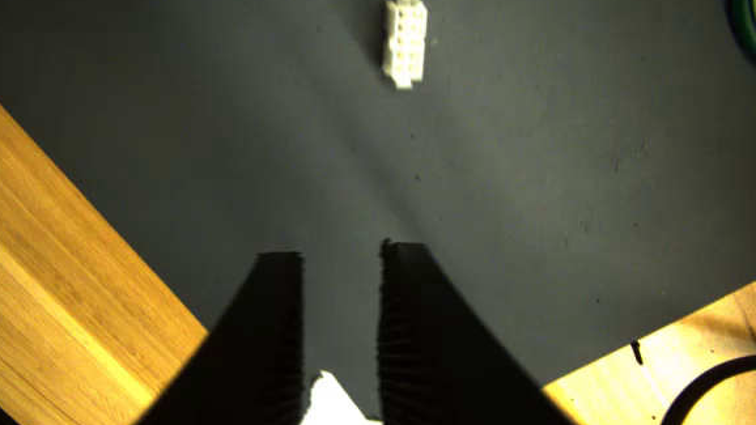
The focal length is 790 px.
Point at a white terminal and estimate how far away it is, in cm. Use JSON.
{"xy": [406, 12], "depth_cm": 25.6}
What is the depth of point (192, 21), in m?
0.260
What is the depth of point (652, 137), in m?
0.288
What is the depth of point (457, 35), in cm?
26.9
